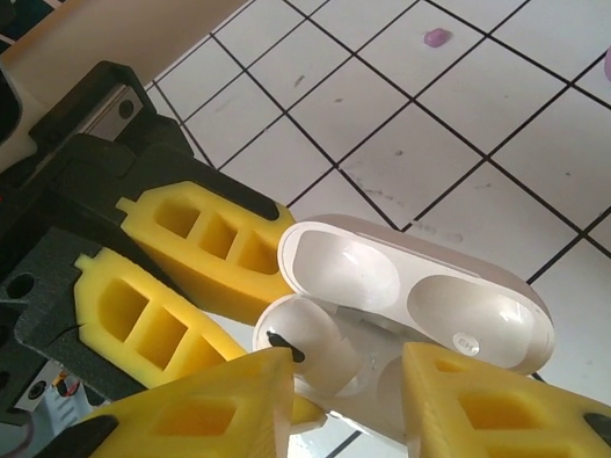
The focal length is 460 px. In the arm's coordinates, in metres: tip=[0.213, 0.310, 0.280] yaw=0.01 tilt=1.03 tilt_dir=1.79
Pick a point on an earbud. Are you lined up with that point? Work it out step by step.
Earbud: at (303, 348)
Where the gripper would land if lowered straight down: (354, 372)
Gap right in the picture ≈ -0.008 m
Gap up in the picture ≈ 0.004 m
Picture right, in the arm's axes = (cos(yaw), sin(yaw)) = (cos(0.01), sin(0.01)) = (1.000, 0.010)
Picture up, in the arm's axes = (-sin(yaw), cos(yaw)) = (-0.010, 1.000)
Move = gap right · picture right + gap up · picture up = -0.008 · (1.000, 0.010) + 0.004 · (-0.010, 1.000) = (-0.008, 0.004) m
Goal = tip + move = (0.213, 0.310) + (-0.008, 0.004) = (0.205, 0.314) m
Length of the move = √((-0.008)² + 0.004²) = 0.009 m
Lined up (within 0.02 m)? 0.009 < 0.02, so yes
